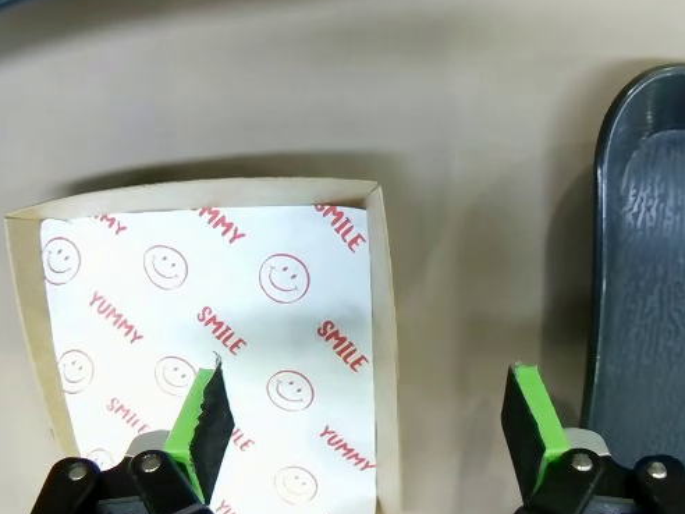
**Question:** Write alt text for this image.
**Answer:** A two-fingered gripper above a paper-lined open box and a dark tray-like object.

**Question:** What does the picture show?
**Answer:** A gripper with green-edged black fingers hovers over a pale surface holding an open box lined with red-printed white paper and, at the right, a dark, round-cornered plastic-looking object.

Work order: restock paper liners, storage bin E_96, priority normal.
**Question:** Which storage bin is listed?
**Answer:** The storage bin listed is E_96.

**Question:** distance the surface at (326, 162) and the empty box at (210, 347)
Report lengths in inches. A rough figure will do.
**Answer:** 3 inches.

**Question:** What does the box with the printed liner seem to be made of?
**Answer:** Brown cardboard or paperboard

